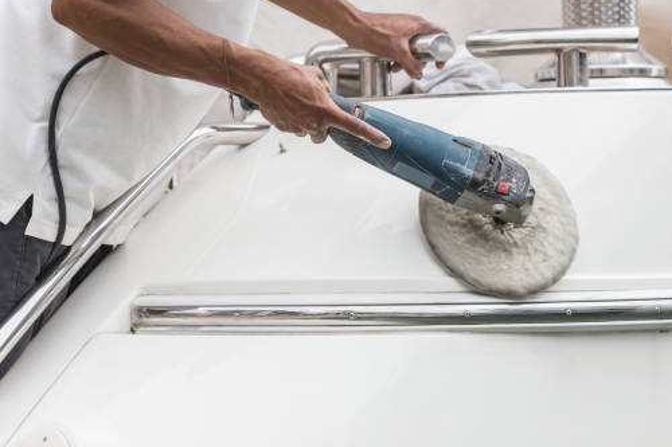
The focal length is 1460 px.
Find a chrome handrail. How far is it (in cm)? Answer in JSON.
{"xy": [557, 44], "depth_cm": 209.6}
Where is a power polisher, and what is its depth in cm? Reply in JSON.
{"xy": [441, 155], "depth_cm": 175.7}
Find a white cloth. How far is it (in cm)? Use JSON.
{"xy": [454, 77], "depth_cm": 243.6}
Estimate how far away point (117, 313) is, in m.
1.837
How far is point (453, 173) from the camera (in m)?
1.760
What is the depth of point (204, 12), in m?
1.761
